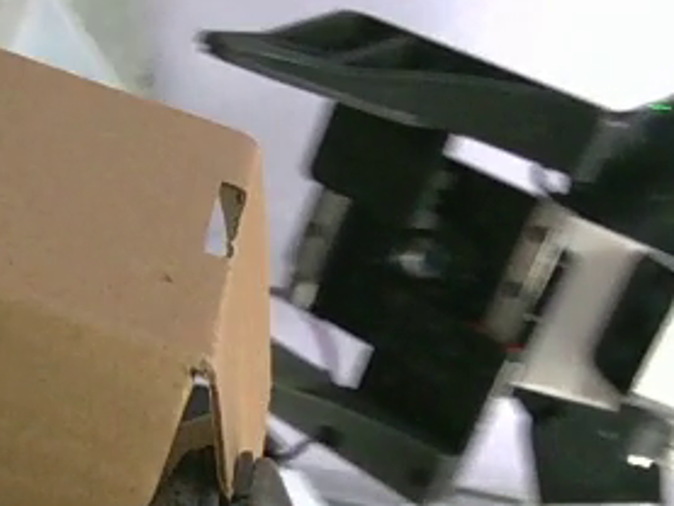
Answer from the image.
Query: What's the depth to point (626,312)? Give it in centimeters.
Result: about 33.5 centimeters
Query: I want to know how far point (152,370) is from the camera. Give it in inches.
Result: about 4.2 inches
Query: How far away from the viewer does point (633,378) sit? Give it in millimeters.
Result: about 319 millimeters
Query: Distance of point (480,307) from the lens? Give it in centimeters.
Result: about 36.0 centimeters
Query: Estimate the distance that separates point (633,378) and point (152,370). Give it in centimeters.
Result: about 23.9 centimeters
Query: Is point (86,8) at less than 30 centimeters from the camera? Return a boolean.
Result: false
